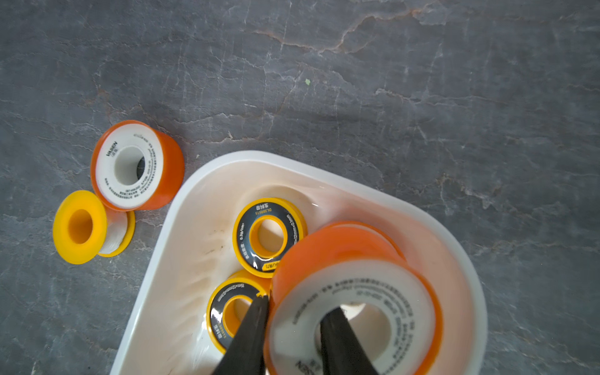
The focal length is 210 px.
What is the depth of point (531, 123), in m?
0.150
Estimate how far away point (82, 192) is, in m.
0.180
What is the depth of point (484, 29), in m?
0.160
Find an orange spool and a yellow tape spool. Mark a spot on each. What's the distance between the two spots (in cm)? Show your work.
Orange spool: at (138, 166), depth ≈ 19.9 cm
Yellow tape spool: at (80, 228), depth ≈ 18.6 cm
Offset in the image plane ≈ 6.8 cm
Depth offset = 19.9 − 18.6 = 1.3 cm
Distance = √(offset in the image plane² + depth offset²) = √(6.8² + 1.3²) = 6.9 cm
